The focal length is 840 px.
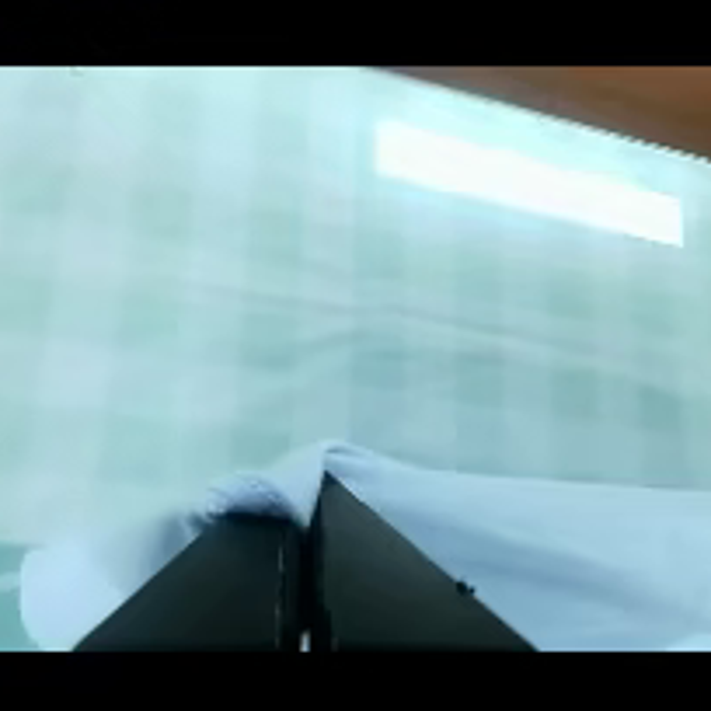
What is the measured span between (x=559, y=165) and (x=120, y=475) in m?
0.420

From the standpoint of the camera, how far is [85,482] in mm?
462

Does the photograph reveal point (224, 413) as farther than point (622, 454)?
No

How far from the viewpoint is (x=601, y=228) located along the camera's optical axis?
0.668 meters

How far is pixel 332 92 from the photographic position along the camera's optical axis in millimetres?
612

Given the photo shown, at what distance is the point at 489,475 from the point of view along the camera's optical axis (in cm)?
56.0

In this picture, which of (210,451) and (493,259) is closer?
(210,451)

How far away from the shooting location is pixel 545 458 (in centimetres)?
58.1

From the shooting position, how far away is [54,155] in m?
0.519

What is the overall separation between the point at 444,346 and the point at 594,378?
12.1 cm

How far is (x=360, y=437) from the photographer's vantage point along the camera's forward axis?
1.752 feet

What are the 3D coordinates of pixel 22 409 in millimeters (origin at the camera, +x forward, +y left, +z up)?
(463, 187, -30)

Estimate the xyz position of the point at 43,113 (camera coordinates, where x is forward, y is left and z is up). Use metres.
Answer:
(0.524, 0.197, 0.154)

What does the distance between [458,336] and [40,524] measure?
0.984ft

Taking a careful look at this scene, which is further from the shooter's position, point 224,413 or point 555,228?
point 555,228

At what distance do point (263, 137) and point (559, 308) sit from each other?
9.80 inches

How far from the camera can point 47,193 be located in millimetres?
512

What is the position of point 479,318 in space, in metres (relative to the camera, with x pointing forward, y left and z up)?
(0.599, -0.088, 0.026)

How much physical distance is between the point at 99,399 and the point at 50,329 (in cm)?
5.1

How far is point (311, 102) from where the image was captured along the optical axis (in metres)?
0.602

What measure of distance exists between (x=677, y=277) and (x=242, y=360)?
0.371 meters
